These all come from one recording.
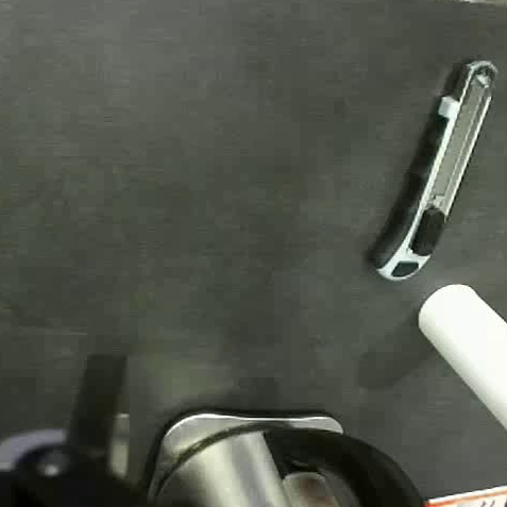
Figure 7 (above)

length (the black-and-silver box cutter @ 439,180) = 6.4 inches.
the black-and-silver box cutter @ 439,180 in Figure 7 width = 1.5 inches.
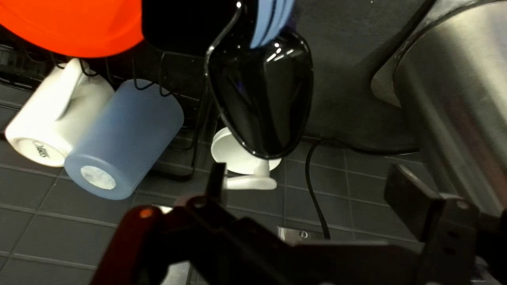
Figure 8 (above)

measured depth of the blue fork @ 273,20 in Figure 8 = 5.1 inches.
